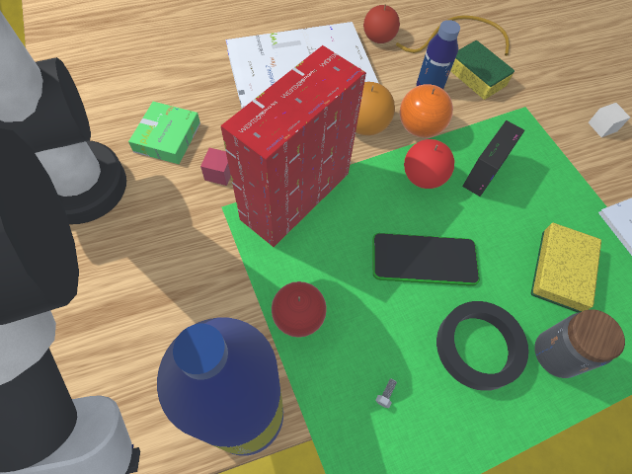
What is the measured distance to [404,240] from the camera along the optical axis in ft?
2.152

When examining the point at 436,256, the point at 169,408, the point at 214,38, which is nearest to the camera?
the point at 169,408

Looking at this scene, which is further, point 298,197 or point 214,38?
point 214,38

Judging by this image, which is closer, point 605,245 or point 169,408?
point 169,408

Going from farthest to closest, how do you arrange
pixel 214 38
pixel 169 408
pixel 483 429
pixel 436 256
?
pixel 214 38, pixel 436 256, pixel 483 429, pixel 169 408

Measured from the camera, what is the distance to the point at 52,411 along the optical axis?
28.7 centimetres

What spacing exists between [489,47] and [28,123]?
0.755 meters

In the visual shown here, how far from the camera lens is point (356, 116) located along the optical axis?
1.952 feet

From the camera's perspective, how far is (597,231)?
68.6cm

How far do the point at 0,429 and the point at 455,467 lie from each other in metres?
0.457

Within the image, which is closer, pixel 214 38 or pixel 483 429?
pixel 483 429

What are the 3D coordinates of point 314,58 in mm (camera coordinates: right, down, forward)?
(-2, -206, 541)

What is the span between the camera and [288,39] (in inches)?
32.07

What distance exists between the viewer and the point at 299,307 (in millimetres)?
548

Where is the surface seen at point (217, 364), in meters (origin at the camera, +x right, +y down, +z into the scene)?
(-0.057, 0.074, 0.272)

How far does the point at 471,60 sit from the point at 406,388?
0.551 m

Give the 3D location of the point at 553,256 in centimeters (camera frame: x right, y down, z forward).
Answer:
(32.0, 2.6, 63.1)

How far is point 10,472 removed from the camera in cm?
28.6

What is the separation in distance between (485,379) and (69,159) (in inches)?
22.62

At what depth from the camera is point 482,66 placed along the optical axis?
78.5 centimetres

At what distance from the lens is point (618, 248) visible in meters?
0.674

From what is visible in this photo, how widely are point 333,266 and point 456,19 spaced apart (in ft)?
1.866

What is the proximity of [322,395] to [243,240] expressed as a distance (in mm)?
234
